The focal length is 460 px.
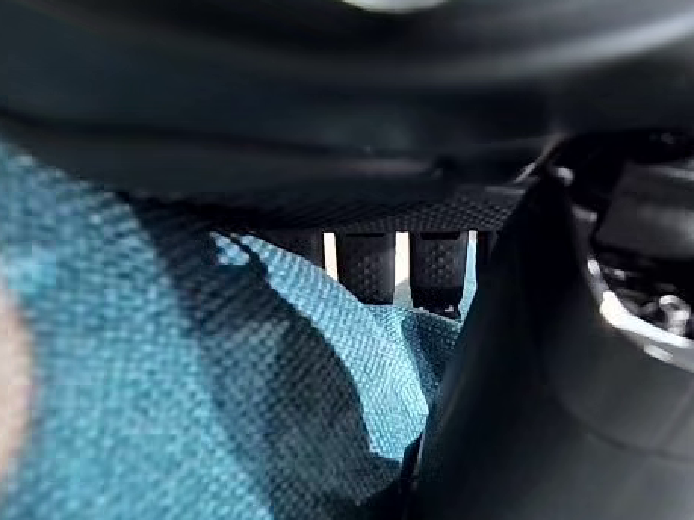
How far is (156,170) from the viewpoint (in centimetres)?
6.6

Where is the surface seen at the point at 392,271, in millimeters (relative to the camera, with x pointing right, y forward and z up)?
(14, 137, -3)

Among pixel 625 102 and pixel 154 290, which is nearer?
pixel 625 102

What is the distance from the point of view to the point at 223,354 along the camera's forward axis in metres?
0.073

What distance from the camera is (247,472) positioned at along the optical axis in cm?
6.9

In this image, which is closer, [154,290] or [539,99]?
[539,99]

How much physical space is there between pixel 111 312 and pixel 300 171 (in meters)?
0.031

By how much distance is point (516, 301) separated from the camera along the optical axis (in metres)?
0.058

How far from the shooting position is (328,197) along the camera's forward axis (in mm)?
74

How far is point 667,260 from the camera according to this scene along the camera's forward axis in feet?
0.190

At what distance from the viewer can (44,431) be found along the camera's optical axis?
57 mm

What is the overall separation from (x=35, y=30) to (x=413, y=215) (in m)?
0.056

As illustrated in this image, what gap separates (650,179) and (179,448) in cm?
7.0

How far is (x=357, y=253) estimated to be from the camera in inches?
5.11

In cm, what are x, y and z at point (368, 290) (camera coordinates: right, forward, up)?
(0.7, 13.7, -0.9)

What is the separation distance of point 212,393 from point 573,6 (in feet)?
0.218

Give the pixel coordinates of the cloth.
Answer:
(213, 431)
